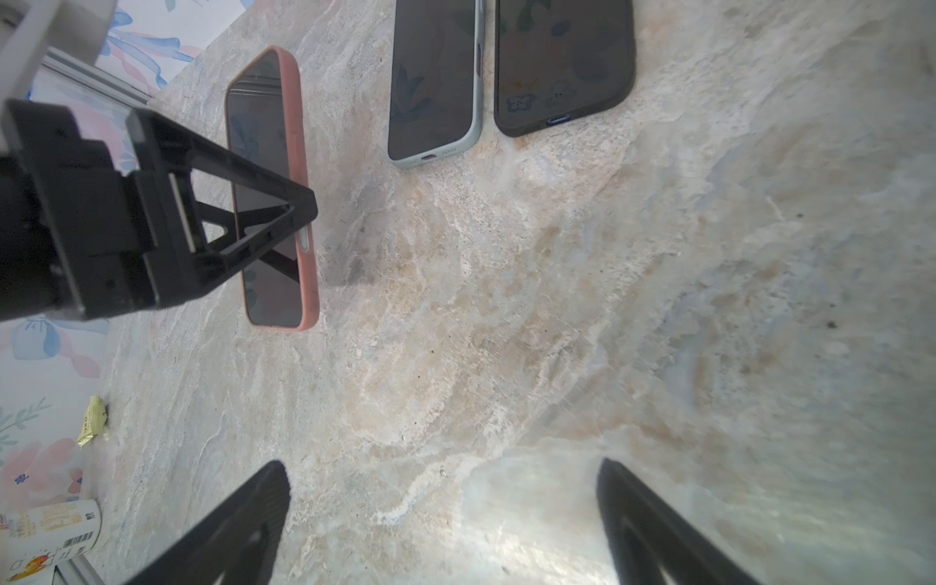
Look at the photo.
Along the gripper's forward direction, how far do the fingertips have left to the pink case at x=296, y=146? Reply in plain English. The along-axis distance from the fingertips to the pink case at x=296, y=146 works out to 13.5 cm.
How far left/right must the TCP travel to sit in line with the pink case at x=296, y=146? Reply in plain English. The lateral move that lines the hand up with the pink case at x=296, y=146 is 7.9 cm to the left.
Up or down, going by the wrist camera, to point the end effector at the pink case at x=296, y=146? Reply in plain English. To point straight at the pink case at x=296, y=146, the robot's hand shifts in its camera picture up.
